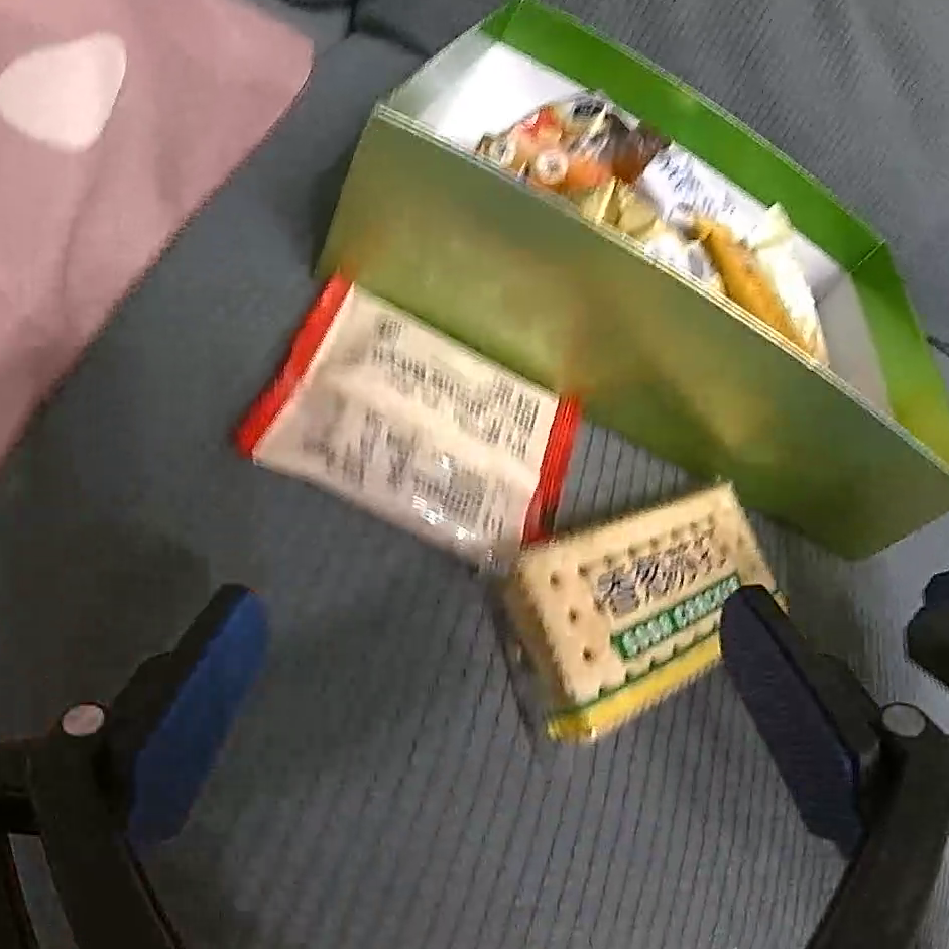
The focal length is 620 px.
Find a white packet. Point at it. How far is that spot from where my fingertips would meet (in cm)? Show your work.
Where the fingertips would meet: at (499, 585), depth ≈ 13.1 cm
White packet: at (378, 408), depth ≈ 17.6 cm
Forward = object depth - fingertip depth = 17.6 - 13.1 = 4.5 cm
Right of the fingertips ≈ -3.5 cm
Down from the fingertips ≈ -3.9 cm
Total distance = √(forward² + right² + down²) = √(4.5² + (-3.5)² + (-3.9)²) = 6.9 cm
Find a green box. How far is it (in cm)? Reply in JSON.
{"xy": [479, 254], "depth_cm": 18.0}
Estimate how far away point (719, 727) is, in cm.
18.0
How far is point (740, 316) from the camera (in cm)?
17.5
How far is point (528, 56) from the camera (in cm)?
29.9
